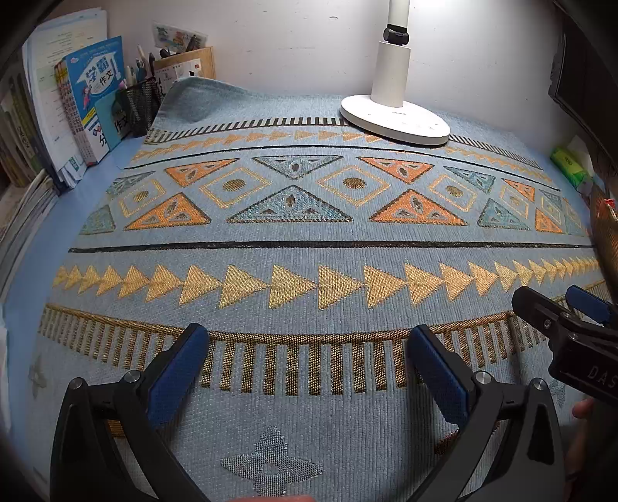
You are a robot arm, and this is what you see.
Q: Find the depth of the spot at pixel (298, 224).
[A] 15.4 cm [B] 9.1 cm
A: A
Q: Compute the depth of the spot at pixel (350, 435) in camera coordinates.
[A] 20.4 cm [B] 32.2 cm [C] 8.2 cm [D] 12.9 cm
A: C
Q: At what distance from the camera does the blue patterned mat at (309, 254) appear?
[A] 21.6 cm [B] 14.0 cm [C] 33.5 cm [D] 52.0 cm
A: B
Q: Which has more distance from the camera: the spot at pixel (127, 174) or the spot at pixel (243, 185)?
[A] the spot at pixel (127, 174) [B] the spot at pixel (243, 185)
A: A
